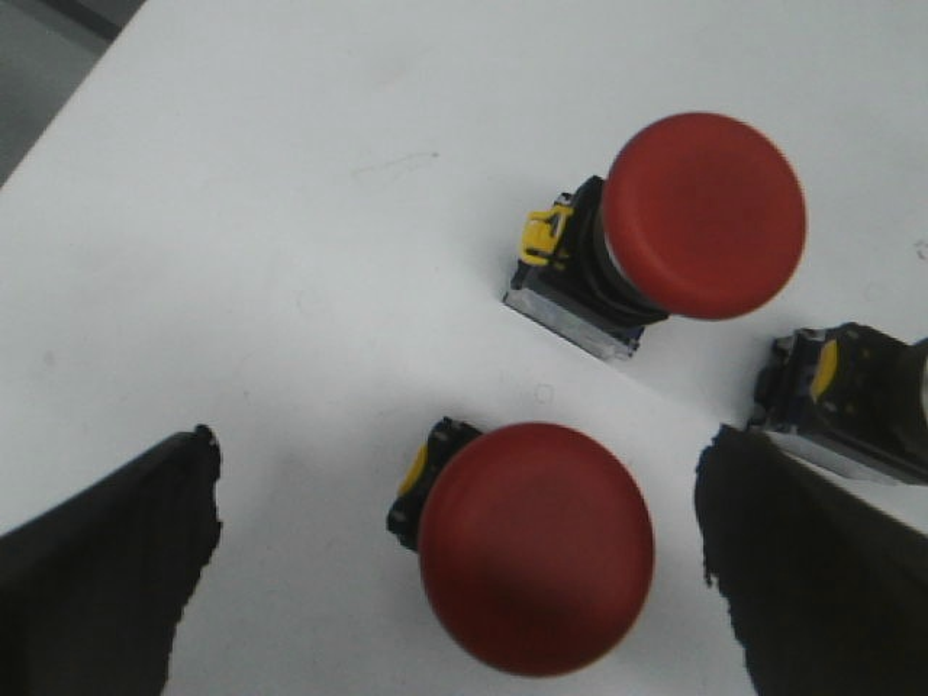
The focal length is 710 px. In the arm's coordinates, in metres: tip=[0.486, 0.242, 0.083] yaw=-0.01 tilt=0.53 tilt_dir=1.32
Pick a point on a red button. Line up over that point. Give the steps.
Red button: at (537, 543)
Where the gripper would land: (462, 521)
Error right in the picture ≈ 0.012 m
Error up in the picture ≈ -0.004 m
Picture right, in the arm's axes = (cos(yaw), sin(yaw)) = (cos(-0.01), sin(-0.01)) = (1.000, -0.010)
Picture up, in the arm's axes = (-sin(yaw), cos(yaw)) = (0.010, 1.000)
Move = error right × picture right + error up × picture up = 0.012 × (1.000, -0.010) + (-0.004) × (0.010, 1.000) = (0.012, -0.004) m
Goal = tip + move = (0.486, 0.242) + (0.012, -0.004) = (0.498, 0.238) m
Distance to move = √(0.012² + (-0.004)²) = 0.013 m
Lined up already (within 0.02 m)? 0.013 < 0.02, so yes
